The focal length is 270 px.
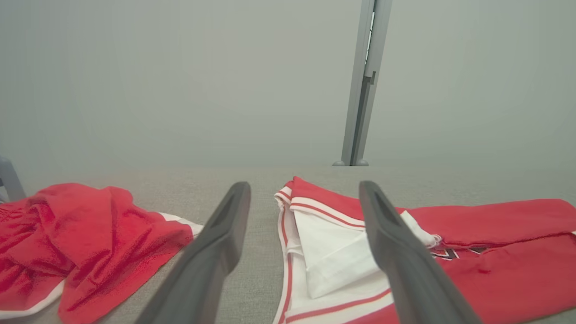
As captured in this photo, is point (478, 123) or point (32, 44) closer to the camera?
point (32, 44)

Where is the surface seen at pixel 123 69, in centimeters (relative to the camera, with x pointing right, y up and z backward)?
(-39.0, 22.0, -67.9)

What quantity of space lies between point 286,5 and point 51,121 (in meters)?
0.657

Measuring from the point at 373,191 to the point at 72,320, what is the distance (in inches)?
9.54

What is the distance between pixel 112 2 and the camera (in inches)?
24.30

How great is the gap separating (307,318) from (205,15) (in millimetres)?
658

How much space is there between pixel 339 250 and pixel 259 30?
0.582 meters

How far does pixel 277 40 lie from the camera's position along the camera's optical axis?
665 mm

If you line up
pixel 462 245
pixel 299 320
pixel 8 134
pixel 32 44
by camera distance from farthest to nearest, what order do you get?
pixel 8 134 > pixel 32 44 > pixel 462 245 > pixel 299 320

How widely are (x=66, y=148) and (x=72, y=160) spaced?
3.5 centimetres

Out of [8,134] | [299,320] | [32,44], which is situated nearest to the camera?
[299,320]

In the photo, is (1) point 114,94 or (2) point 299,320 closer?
(2) point 299,320

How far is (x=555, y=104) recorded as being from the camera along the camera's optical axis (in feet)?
2.432

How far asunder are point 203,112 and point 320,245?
1.903 feet

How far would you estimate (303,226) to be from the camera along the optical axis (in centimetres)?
26.2

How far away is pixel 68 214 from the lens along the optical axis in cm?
24.1

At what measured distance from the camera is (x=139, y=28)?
642 mm

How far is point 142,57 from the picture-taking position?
66.9 centimetres

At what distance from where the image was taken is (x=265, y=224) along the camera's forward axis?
0.318 m

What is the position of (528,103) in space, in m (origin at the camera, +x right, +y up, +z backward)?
(0.709, 0.174, -0.742)

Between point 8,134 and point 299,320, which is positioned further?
point 8,134

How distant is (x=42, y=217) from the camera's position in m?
0.239

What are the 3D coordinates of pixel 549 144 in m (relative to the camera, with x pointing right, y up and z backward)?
(0.840, 0.058, -0.797)
